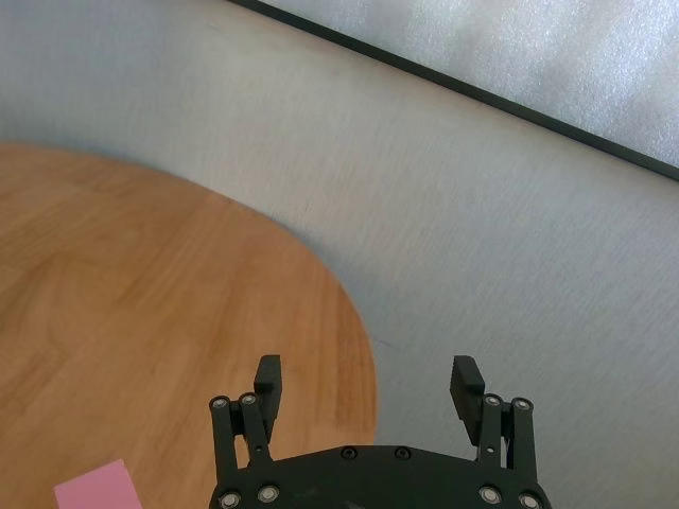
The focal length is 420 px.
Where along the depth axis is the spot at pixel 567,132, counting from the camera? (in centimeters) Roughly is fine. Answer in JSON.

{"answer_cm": 45}

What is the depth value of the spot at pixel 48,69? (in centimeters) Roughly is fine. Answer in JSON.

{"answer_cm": 59}

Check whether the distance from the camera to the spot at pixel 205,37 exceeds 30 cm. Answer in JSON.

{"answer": true}

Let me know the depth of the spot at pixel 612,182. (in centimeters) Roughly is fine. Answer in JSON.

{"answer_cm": 46}

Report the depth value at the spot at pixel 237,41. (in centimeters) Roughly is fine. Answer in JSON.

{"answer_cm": 51}

